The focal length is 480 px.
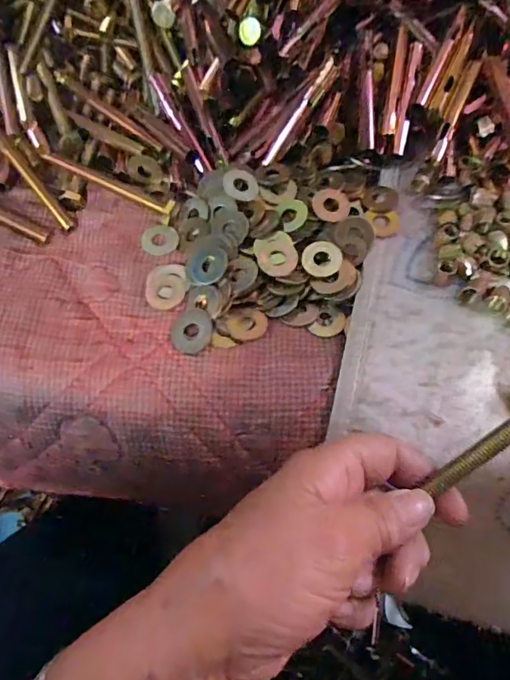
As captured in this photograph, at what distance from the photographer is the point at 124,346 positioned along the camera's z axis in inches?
11.22

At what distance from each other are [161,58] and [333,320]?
0.238 m

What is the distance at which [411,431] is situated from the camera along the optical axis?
0.251 meters

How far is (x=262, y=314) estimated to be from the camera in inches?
11.49

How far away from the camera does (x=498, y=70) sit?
0.324 metres

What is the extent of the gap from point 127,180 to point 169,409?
0.173 m

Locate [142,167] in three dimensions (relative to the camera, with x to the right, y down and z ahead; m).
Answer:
(-0.079, -0.121, 0.339)

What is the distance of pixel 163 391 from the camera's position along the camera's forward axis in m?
0.273

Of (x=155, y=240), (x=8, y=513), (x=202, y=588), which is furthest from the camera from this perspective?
(x=8, y=513)

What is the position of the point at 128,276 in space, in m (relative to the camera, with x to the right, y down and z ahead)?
(-0.080, -0.040, 0.306)

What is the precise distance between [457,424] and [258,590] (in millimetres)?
150

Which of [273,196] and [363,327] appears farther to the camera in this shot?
[273,196]

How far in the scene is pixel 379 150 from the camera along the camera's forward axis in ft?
1.074

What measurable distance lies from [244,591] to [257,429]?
0.110 m

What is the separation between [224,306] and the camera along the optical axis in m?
0.288

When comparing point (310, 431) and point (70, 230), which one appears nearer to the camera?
point (310, 431)

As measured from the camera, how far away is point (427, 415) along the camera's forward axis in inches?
10.08

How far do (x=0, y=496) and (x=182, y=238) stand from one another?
1.866ft

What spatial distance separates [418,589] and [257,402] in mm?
126

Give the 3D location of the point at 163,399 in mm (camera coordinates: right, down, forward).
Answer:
(-51, 33, 272)

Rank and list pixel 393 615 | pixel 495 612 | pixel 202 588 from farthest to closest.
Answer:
pixel 393 615 > pixel 495 612 > pixel 202 588

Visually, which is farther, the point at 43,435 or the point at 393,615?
the point at 393,615

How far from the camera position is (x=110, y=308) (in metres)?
0.296
